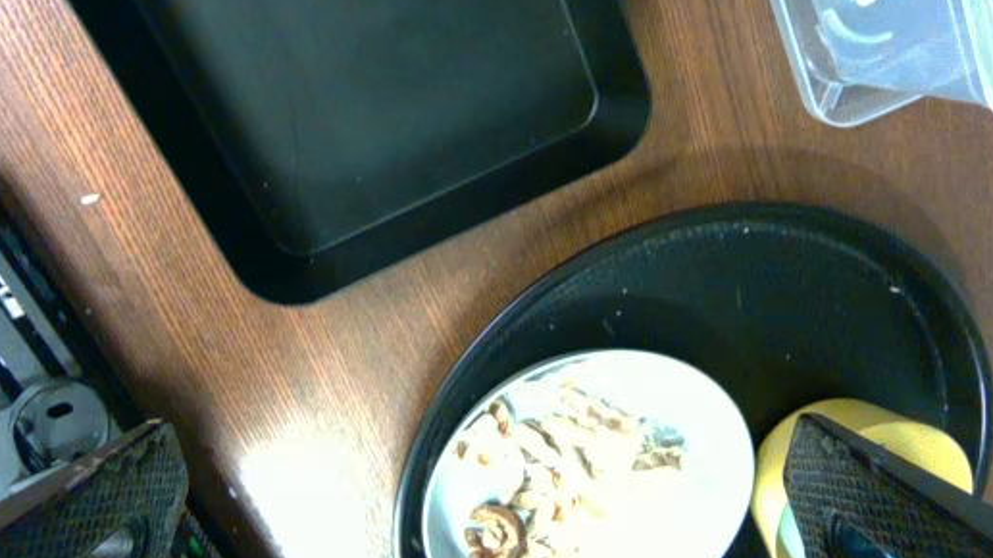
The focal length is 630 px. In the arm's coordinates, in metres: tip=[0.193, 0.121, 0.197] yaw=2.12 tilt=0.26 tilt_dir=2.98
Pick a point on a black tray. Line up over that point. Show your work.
Black tray: at (362, 37)
Going straight down, the gripper lands at: (412, 190)
Gap right in the image ≈ -0.020 m
Gap up in the image ≈ 0.070 m
Image right, in the arm's axes = (cos(yaw), sin(yaw)) = (cos(2.12), sin(2.12)) = (-0.522, 0.853)
Image up, in the arm's axes = (-sin(yaw), cos(yaw)) = (-0.853, -0.522)
Move = gap right × image right + gap up × image up = -0.020 × (-0.522, 0.853) + 0.070 × (-0.853, -0.522) = (-0.049, -0.054) m
New position = tip + move = (0.193, 0.121) + (-0.049, -0.054) = (0.144, 0.067) m
Distance to move = √((-0.049)² + (-0.054)²) = 0.073 m
Lined up to begin with (within 0.02 m)? 0.073 ≥ 0.02, so no
